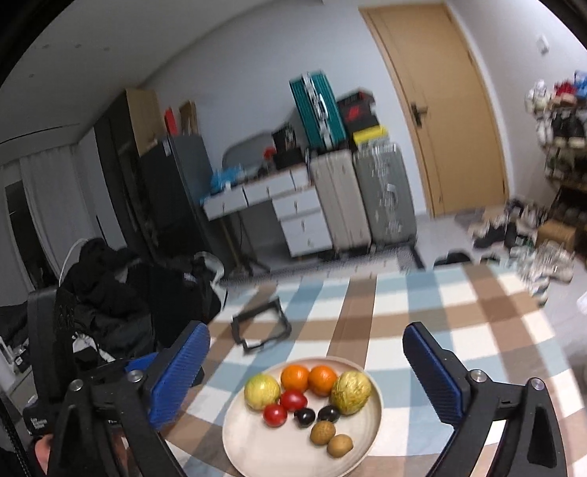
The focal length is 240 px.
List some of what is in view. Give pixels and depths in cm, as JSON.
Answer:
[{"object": "green guava", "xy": [262, 391], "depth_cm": 25.5}, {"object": "cream plate", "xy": [268, 460], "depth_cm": 18.6}, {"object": "knobbly yellow fruit", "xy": [350, 391], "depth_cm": 21.5}]

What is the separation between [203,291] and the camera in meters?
0.884

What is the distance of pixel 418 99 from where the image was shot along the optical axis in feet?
5.406

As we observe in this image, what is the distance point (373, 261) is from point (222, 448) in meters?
1.517

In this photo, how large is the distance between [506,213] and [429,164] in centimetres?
80.2

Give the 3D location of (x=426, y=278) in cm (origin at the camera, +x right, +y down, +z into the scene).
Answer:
(27.2, 7.8, 43.8)

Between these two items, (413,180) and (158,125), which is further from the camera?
(158,125)

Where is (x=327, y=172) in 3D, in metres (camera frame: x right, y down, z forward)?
(0.231, -0.458, 1.627)

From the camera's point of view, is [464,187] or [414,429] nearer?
[414,429]

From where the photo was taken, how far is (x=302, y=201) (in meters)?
1.750

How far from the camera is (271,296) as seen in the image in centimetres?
59.7

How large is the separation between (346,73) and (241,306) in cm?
207.5

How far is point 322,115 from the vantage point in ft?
5.054

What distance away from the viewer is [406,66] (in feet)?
5.125

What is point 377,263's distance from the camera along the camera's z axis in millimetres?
1548

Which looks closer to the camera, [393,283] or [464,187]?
[393,283]

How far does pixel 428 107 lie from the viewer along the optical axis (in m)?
1.648

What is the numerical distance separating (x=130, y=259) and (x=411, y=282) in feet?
3.154
